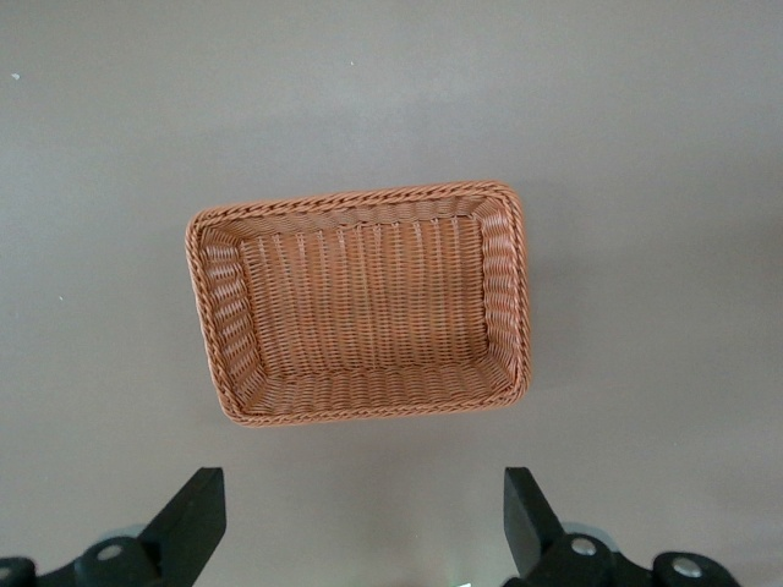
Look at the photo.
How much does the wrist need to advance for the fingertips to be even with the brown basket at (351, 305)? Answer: ~38.7 cm
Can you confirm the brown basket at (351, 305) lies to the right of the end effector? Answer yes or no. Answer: No
